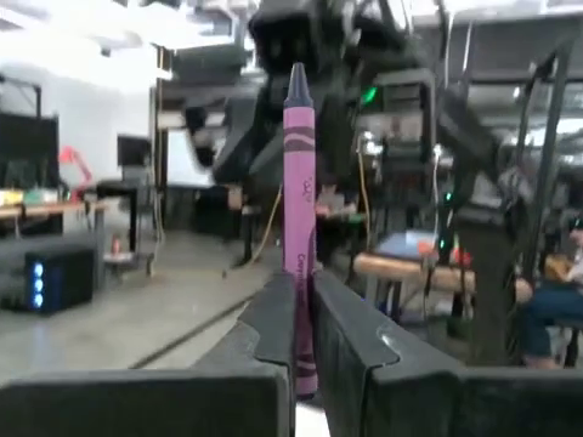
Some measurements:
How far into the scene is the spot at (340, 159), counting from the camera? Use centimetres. 26.7 cm
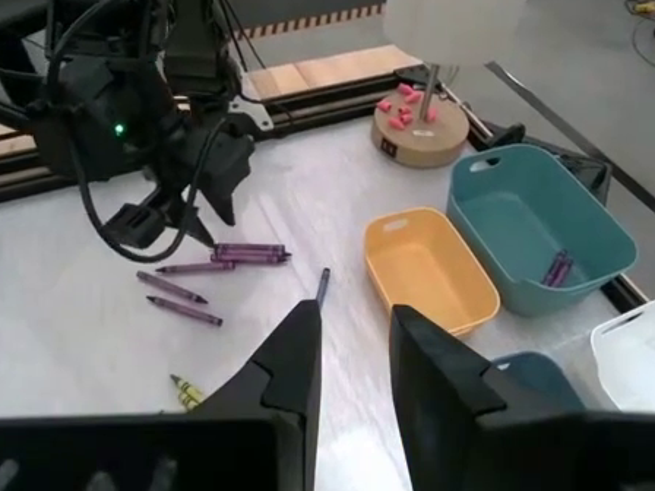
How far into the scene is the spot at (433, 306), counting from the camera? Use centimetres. 55.2 cm
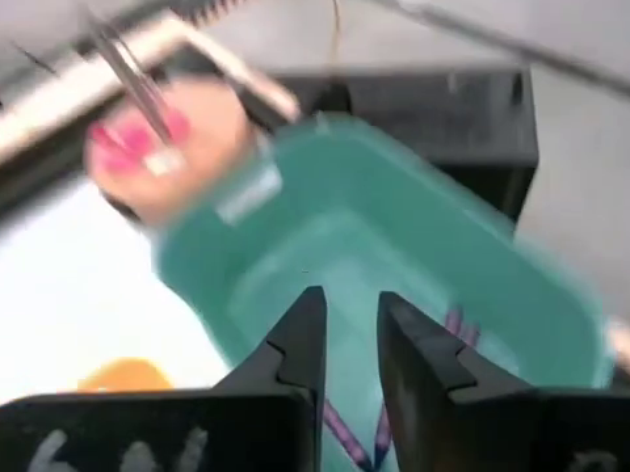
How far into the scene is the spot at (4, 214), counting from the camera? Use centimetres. 38.9 cm
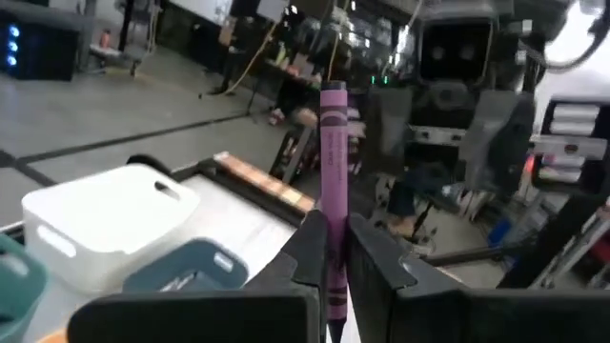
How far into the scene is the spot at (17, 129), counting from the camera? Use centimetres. 192.0 cm
